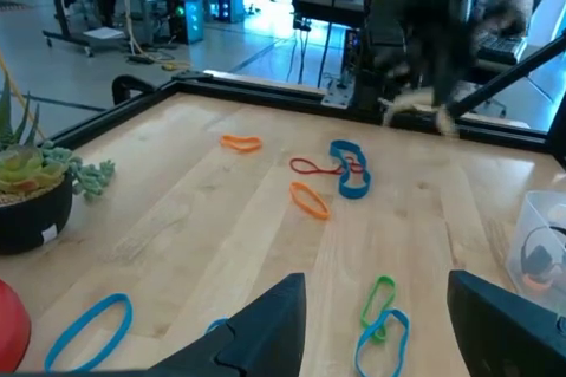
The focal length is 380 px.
fingertip-to-plant at pixel column 10, row 170 distance: 331 mm
